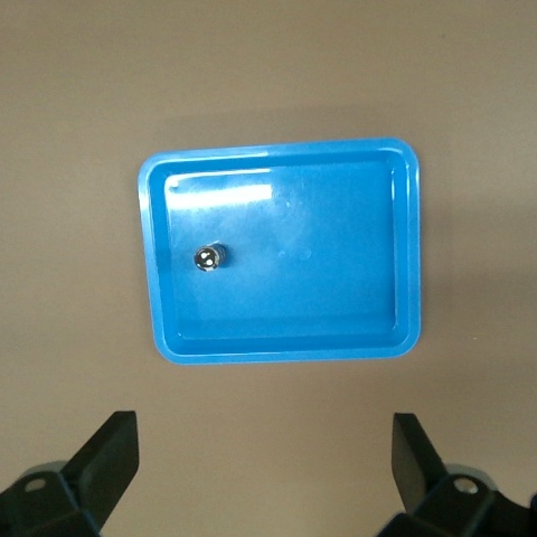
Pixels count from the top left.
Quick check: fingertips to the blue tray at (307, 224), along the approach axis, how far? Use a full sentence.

Along the tool axis, the blue tray at (307, 224) sits beyond the tool tip by 39.0 cm.

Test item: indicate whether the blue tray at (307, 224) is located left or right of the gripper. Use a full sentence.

Horizontally, the blue tray at (307, 224) is offset from the gripper to the right.

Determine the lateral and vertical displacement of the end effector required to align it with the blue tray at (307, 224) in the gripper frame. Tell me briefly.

It's 2.8 cm to the right and 9.0 cm up.

